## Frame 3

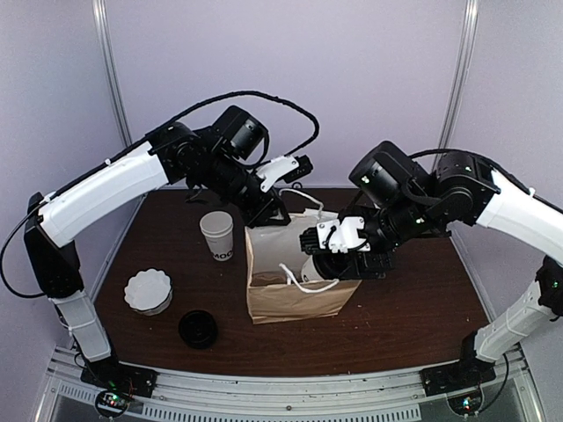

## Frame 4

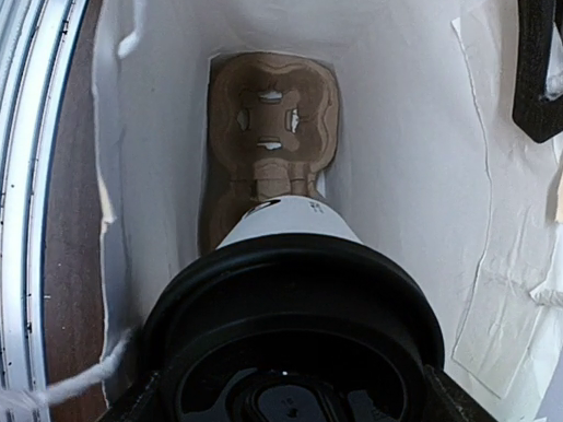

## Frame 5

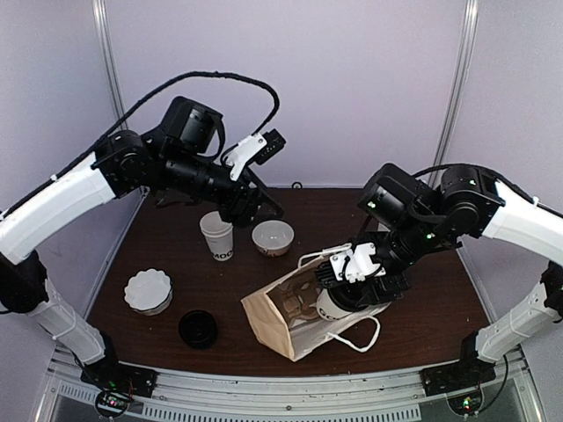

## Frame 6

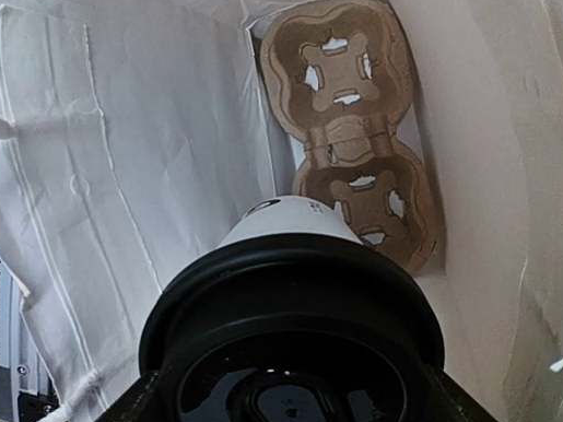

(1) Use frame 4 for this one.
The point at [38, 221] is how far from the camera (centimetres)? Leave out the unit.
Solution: 28.0
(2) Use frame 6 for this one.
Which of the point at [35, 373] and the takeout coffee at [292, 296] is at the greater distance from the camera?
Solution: point at [35, 373]
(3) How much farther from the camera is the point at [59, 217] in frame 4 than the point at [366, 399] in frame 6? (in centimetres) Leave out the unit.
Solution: 21.0
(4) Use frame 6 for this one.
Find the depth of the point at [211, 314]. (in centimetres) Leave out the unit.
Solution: 7.9
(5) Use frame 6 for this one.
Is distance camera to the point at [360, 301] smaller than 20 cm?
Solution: Yes.
